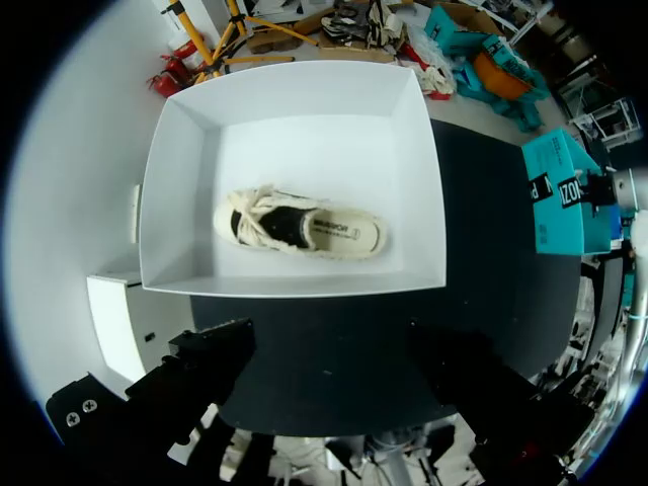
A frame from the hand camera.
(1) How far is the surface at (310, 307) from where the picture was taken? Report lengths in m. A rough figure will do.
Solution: ~0.34 m
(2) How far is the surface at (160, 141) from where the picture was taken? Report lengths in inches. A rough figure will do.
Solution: ~8 in
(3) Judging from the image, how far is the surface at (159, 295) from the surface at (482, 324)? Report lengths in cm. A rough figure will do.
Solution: ~106 cm
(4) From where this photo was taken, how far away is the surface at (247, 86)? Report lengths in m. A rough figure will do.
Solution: ~0.24 m
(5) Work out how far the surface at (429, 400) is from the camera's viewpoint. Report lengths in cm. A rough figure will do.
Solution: ~35 cm
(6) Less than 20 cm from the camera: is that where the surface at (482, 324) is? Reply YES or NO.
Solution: NO
